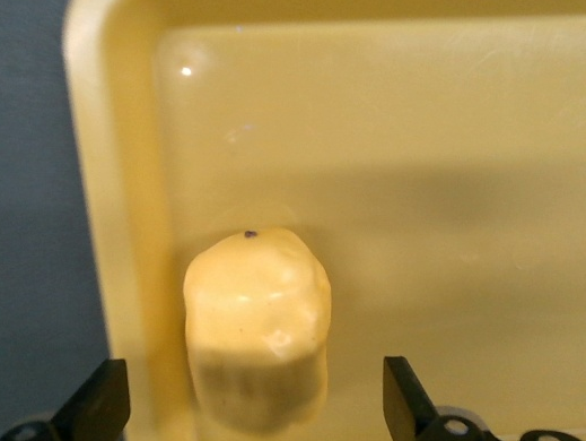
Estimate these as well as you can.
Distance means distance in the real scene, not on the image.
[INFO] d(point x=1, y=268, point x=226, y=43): 14.2 centimetres
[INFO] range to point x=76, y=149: 18.5 centimetres
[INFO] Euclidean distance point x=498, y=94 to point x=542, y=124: 2.6 centimetres
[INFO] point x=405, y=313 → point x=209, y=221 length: 10.5 centimetres
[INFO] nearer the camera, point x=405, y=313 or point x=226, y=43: point x=226, y=43
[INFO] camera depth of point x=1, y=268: 19.5 centimetres
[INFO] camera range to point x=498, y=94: 19.4 centimetres
